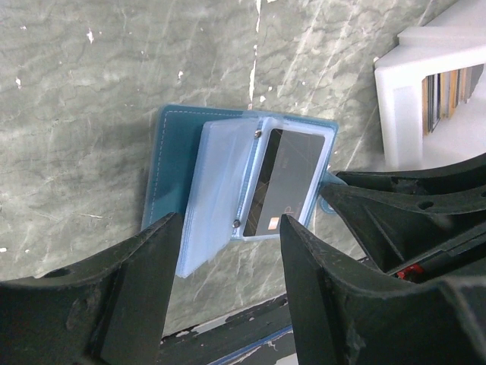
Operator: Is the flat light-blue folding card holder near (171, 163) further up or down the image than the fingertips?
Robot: In the image, the flat light-blue folding card holder near (171, 163) appears further up.
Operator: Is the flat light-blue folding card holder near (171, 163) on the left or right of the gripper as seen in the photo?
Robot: Going by the photo, left.
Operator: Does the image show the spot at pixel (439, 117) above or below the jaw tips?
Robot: In the image, the spot at pixel (439, 117) is above the jaw tips.
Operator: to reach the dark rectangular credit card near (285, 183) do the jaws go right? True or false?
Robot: True
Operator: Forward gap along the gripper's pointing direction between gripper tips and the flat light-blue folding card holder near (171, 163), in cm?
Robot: 3.1 cm from the fingertips.
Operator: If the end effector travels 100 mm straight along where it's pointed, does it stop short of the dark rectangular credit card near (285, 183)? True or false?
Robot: False
